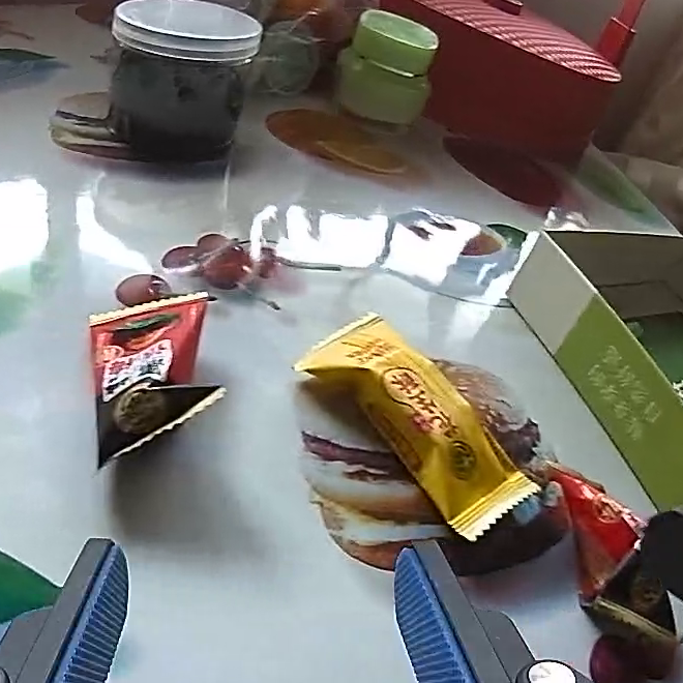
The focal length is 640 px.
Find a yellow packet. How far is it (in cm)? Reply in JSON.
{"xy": [394, 384], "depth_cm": 18.4}
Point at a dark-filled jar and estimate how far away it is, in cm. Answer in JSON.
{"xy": [182, 52], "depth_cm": 24.6}
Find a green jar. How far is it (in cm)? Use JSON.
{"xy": [383, 85], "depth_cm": 32.7}
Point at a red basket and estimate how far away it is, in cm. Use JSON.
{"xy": [521, 85], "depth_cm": 34.8}
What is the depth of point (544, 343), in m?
0.244
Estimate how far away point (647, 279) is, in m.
0.300
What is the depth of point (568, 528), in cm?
18.6
